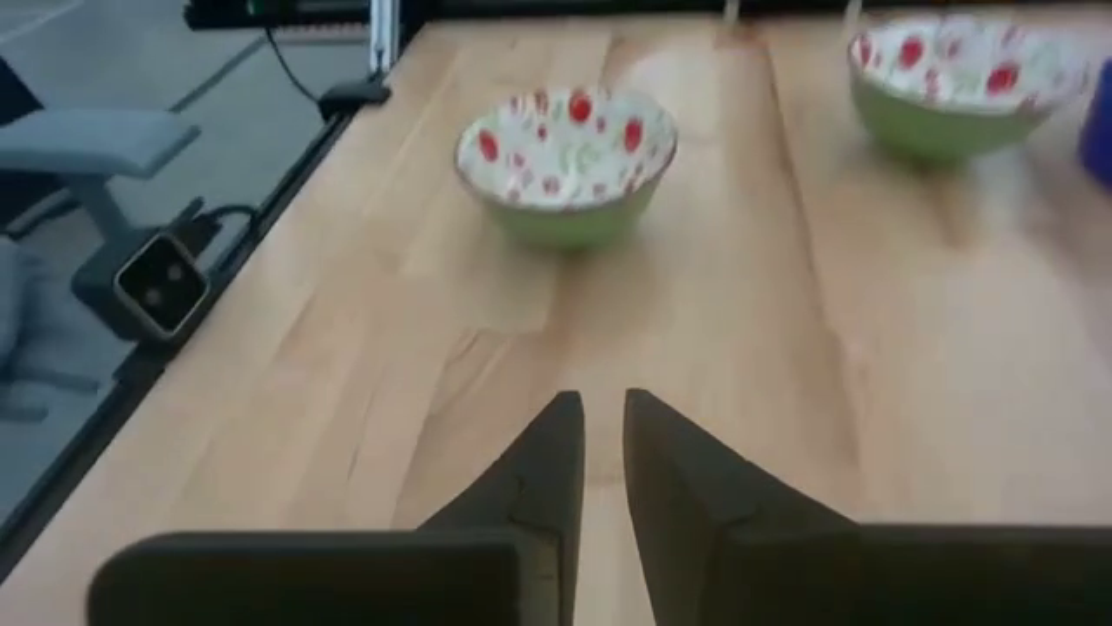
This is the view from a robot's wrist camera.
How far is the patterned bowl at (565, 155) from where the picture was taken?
347 millimetres
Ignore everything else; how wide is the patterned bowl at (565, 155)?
110 millimetres
